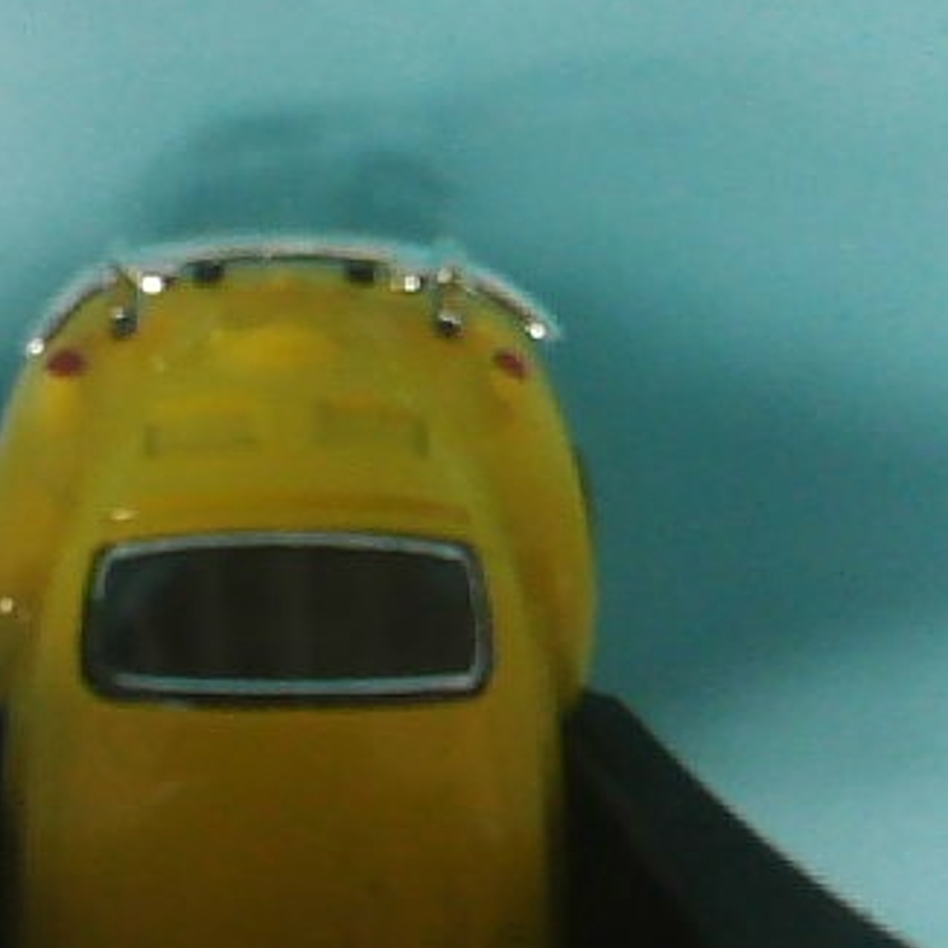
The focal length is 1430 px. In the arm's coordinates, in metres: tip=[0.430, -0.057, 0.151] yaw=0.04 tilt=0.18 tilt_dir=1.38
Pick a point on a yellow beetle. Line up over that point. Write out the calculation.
Yellow beetle: at (281, 791)
Where the gripper would land: (277, 875)
Gap right in the picture ≈ -0.001 m
Gap up in the picture ≈ 0.017 m
Picture right, in the arm's axes = (cos(yaw), sin(yaw)) = (cos(0.04), sin(0.04)) = (0.999, 0.040)
Picture up, in the arm's axes = (-sin(yaw), cos(yaw)) = (-0.040, 0.999)
Move = gap right * picture right + gap up * picture up = -0.001 * (0.999, 0.040) + 0.017 * (-0.040, 0.999) = (-0.002, 0.017) m
New position = tip + move = (0.430, -0.057) + (-0.002, 0.017) = (0.428, -0.040) m
Distance to move = sqrt((-0.002)^2 + 0.017^2) = 0.017 m
Lined up to begin with (within 0.02 m)? 0.017 < 0.02, so yes
